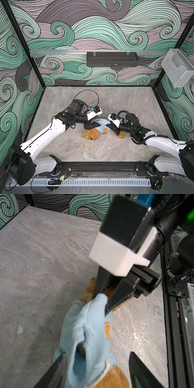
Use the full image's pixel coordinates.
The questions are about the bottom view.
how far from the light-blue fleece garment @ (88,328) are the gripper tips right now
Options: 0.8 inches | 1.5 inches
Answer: 1.5 inches
